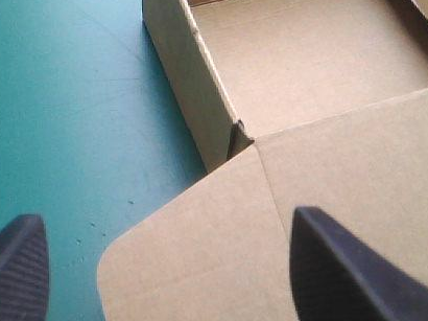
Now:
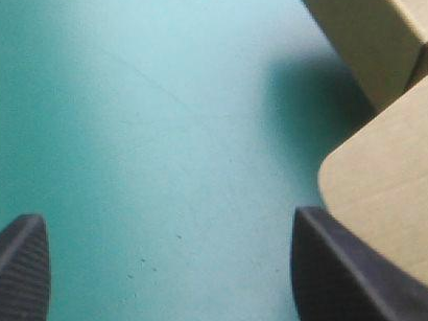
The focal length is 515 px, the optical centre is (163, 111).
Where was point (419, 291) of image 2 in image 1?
on the gripper
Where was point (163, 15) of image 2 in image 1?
out of view
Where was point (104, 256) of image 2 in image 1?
[52, 225]
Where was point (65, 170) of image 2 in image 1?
[14, 133]
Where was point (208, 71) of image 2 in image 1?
hidden
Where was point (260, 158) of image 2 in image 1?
hidden
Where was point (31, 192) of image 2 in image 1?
out of view
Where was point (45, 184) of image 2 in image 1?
out of view
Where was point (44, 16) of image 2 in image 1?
out of view
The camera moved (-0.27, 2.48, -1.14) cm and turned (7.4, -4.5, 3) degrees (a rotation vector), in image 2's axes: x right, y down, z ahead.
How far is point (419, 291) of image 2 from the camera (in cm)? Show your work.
In image 1: it moves with the camera, so can't triangulate
Depth by eye ≈ 8.1 cm
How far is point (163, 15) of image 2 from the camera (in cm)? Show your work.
In image 1: out of view, so can't triangulate
Depth by eye ≈ 49.9 cm
